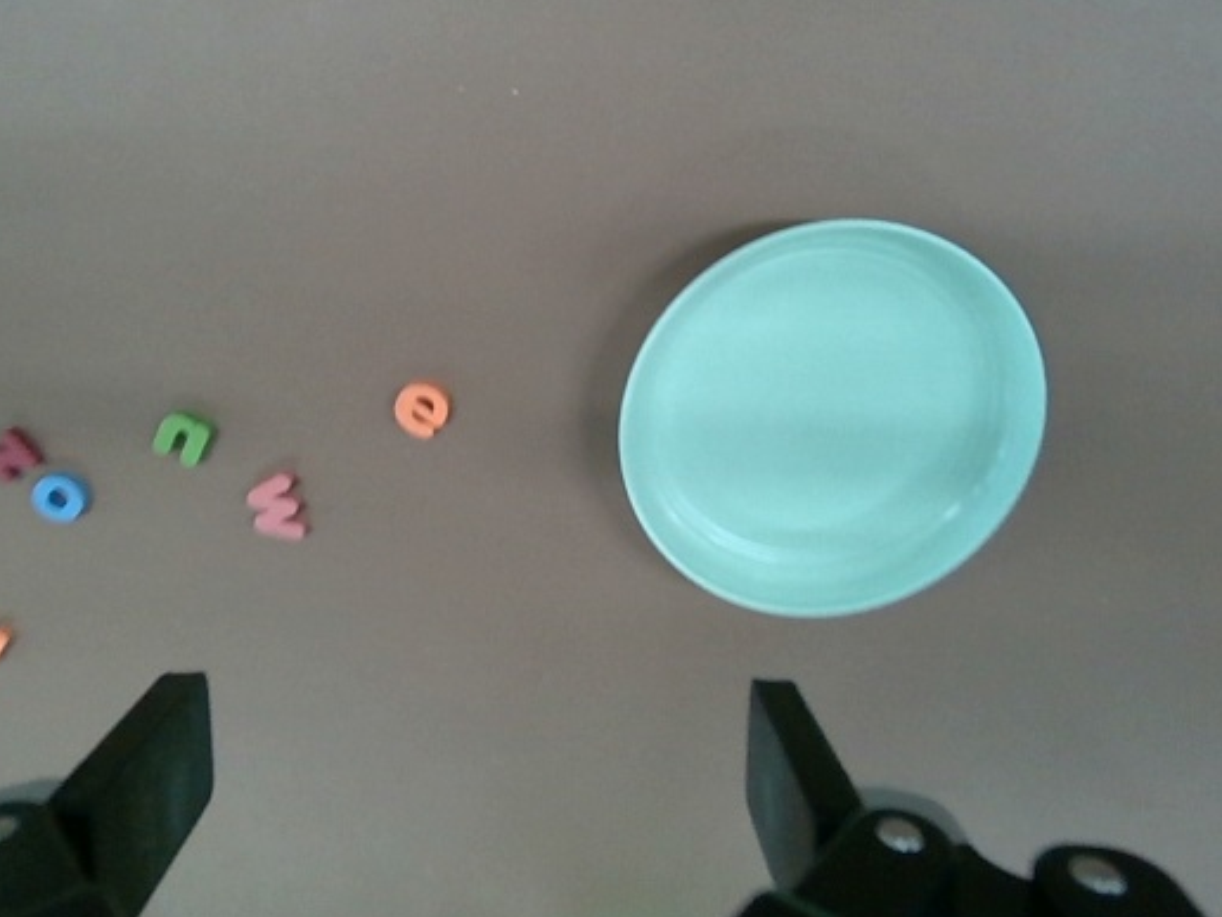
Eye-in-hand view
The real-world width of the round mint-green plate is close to 7.8 in.
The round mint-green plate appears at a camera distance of 17.4 in.
